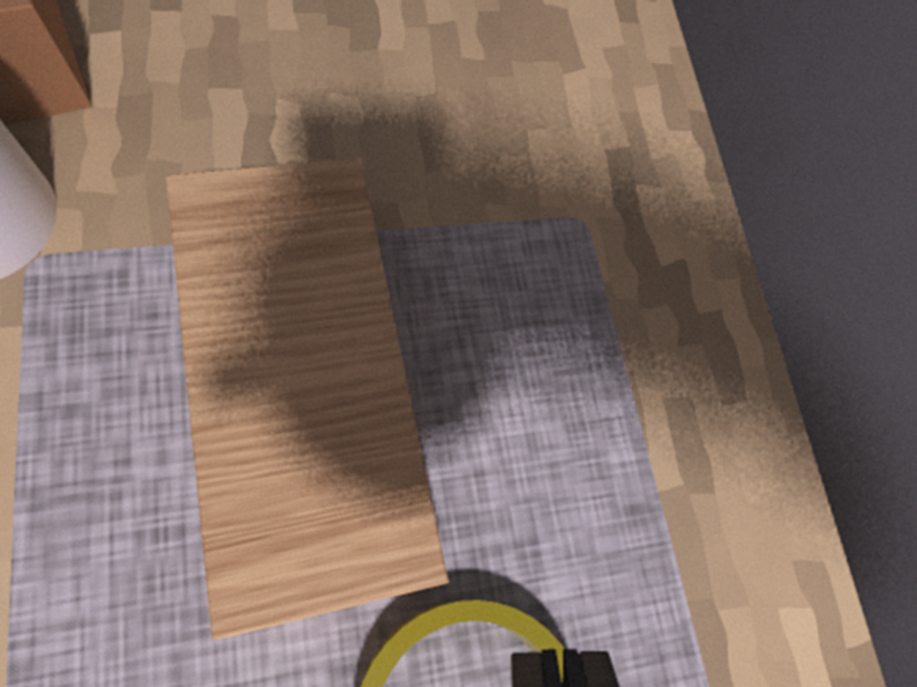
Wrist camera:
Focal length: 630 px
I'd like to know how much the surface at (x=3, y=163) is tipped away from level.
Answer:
about 89°
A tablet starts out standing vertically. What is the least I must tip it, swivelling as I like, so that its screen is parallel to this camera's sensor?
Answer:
about 67°
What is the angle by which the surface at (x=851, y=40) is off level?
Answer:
about 90°
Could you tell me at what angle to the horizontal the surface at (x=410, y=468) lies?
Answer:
about 0°
